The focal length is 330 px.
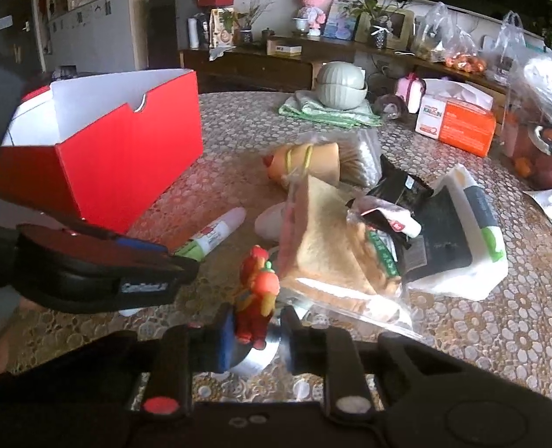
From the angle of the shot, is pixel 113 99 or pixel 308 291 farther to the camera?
pixel 113 99

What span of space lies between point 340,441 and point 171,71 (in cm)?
39.2

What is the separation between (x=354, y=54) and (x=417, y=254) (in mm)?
1831

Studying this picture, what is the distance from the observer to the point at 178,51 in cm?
225.4

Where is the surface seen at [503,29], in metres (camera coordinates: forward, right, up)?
(1.113, 1.146, 0.979)

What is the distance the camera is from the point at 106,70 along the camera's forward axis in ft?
9.826

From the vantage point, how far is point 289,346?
0.313 feet

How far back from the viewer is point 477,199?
214 mm

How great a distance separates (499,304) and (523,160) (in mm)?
331

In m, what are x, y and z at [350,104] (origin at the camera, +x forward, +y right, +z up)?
(0.521, 0.128, 0.203)

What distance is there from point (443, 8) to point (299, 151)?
1.588 m

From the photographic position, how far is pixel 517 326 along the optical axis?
0.664 feet

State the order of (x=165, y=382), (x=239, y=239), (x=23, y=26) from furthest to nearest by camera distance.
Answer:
(x=23, y=26) > (x=239, y=239) > (x=165, y=382)

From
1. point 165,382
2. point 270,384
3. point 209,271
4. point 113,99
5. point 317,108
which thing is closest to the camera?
point 165,382

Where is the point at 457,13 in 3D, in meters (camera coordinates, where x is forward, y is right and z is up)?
(1.316, 1.014, 1.162)

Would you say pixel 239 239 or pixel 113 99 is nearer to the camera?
pixel 239 239

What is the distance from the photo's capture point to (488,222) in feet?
0.644

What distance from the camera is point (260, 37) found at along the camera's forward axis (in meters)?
2.129

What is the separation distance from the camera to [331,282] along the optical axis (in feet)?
0.613

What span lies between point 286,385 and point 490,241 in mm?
163

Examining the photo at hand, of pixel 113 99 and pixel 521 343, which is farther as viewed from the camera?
pixel 113 99

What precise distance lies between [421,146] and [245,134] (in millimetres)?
269

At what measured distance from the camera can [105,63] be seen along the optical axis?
2.944 meters
